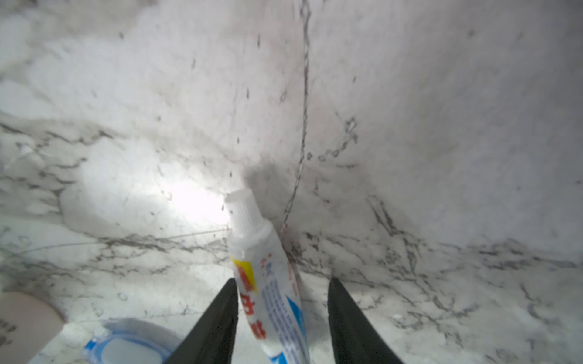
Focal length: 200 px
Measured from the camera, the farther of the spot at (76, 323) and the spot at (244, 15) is the spot at (76, 323).
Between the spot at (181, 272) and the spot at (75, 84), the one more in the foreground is the spot at (75, 84).
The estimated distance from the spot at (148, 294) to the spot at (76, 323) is 0.060 m.
